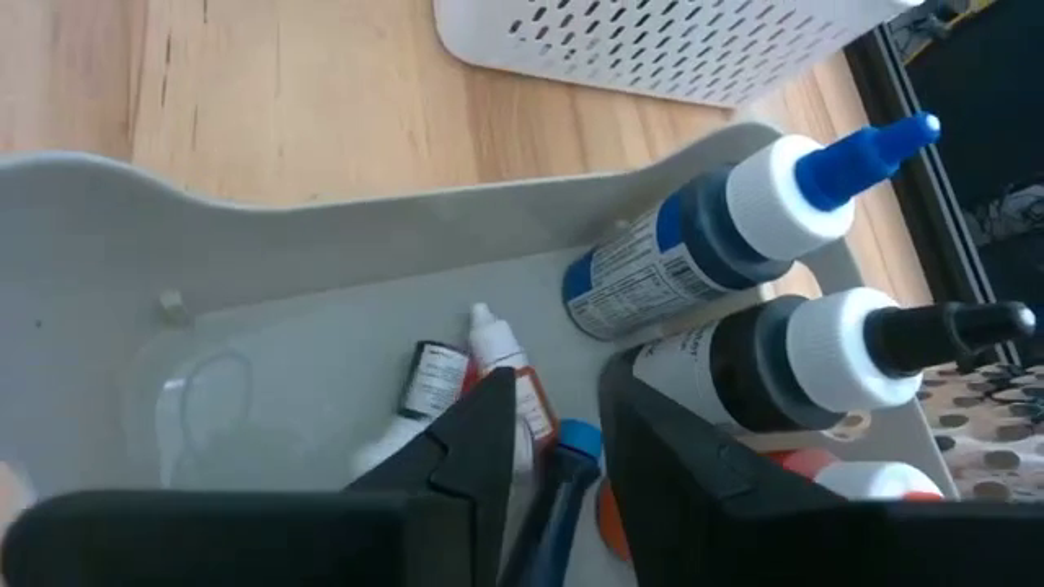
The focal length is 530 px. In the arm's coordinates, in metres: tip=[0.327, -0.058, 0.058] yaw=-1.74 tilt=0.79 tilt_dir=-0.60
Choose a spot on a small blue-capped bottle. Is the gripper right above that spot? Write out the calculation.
Small blue-capped bottle: at (570, 441)
Where the gripper would land: (464, 421)
Offset right in the image ≈ 0.031 m
Offset up in the image ≈ -0.006 m
Image right, in the arm's axes = (cos(yaw), sin(yaw)) = (cos(-1.74), sin(-1.74)) = (-0.168, -0.986)
Image up, in the arm's axes = (-sin(yaw), cos(yaw)) = (0.986, -0.168)
Move = offset right * image right + offset up * image up = 0.031 * (-0.168, -0.986) + (-0.006) * (0.986, -0.168) = (-0.011, -0.030) m
Target = tip + move = (0.327, -0.058) + (-0.011, -0.030) = (0.316, -0.088) m
Length of the move = sqrt((-0.011)^2 + (-0.030)^2) = 0.032 m
Lined up (within 0.02 m)? 0.032 >= 0.02, so no
